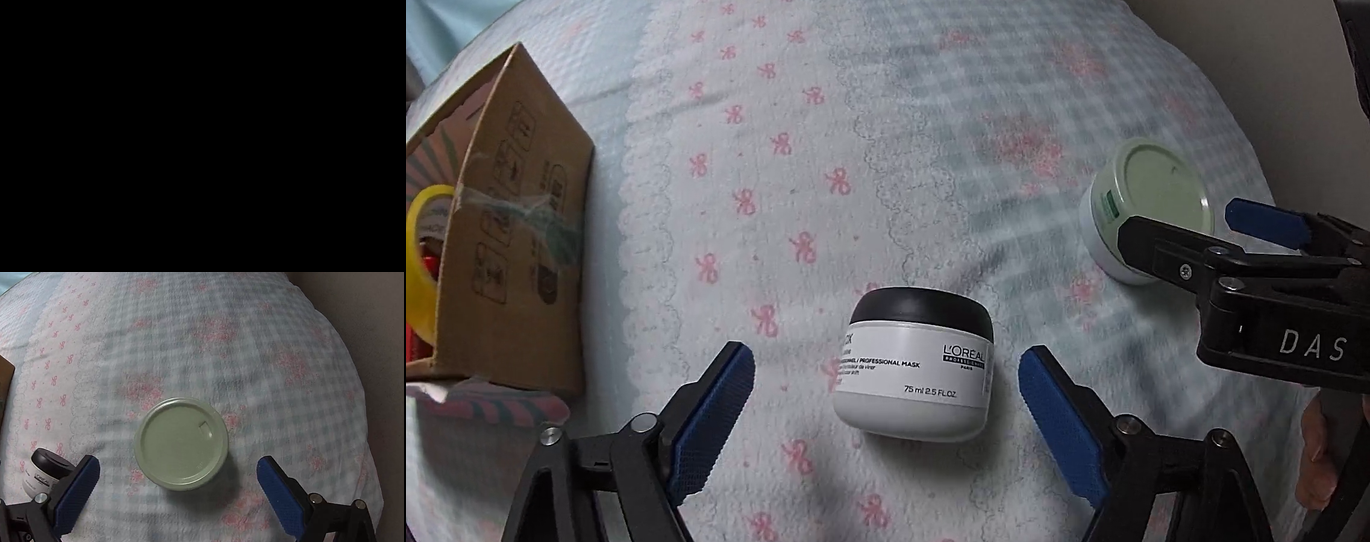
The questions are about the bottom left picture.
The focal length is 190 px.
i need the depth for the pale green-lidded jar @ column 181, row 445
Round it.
Around 5 inches
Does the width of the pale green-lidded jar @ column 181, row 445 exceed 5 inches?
No
